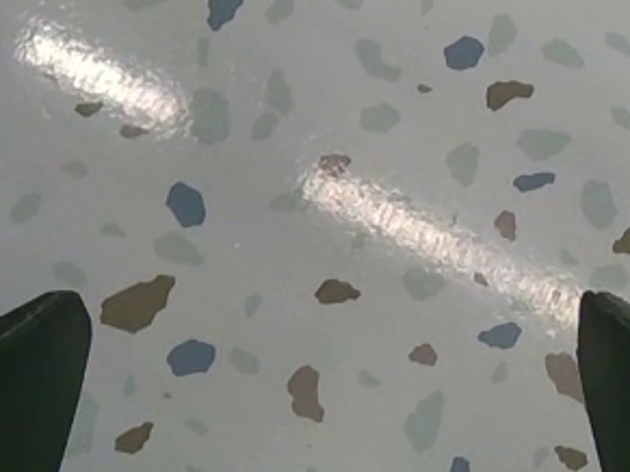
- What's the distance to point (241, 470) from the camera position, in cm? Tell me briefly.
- Roughly 29.1 centimetres.
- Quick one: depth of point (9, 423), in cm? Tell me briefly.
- Depth: 12.1 centimetres.
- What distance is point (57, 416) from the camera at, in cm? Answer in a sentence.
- The camera is 14.0 centimetres from point (57, 416).
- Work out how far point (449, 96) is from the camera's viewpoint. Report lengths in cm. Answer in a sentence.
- It's about 30.4 centimetres away.
